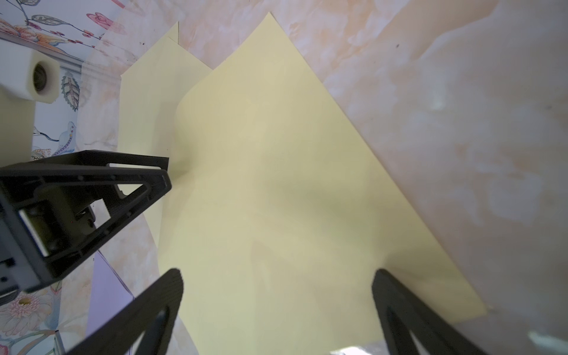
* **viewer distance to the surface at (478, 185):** 3.1 in
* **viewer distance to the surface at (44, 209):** 4.0 in
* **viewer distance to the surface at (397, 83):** 3.8 in
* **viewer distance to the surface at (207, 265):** 6.8 in
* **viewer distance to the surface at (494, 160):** 3.0 in
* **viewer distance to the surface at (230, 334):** 5.9 in
